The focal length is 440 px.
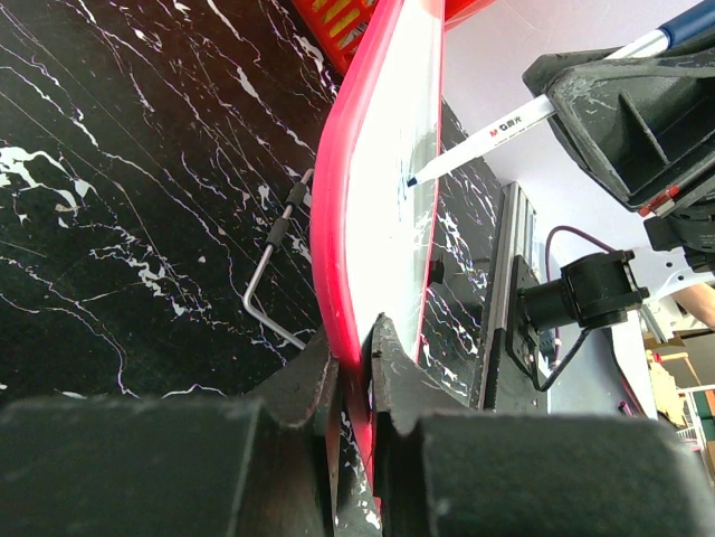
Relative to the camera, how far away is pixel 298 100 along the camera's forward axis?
401mm

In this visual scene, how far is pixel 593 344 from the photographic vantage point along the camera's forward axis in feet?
2.742

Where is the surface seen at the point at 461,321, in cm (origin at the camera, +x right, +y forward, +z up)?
(11.5, 48.7, -5.5)

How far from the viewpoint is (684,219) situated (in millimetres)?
284

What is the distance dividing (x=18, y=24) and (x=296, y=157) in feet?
0.632

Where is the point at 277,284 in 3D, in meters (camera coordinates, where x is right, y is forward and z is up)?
(-0.057, 0.307, -0.008)

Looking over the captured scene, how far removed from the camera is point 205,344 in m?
0.250

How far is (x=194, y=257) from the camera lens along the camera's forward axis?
0.265m

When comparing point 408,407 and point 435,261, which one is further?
point 435,261

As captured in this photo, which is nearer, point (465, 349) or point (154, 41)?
point (154, 41)

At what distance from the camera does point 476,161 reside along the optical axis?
0.706m

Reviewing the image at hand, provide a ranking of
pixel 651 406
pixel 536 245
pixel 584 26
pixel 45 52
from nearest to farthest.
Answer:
1. pixel 45 52
2. pixel 584 26
3. pixel 536 245
4. pixel 651 406

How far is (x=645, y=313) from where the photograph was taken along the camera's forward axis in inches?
56.38

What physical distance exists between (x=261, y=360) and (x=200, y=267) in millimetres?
69

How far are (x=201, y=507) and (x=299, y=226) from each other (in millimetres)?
318

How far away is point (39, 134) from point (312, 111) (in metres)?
0.238

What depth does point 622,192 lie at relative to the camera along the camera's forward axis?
0.211 meters
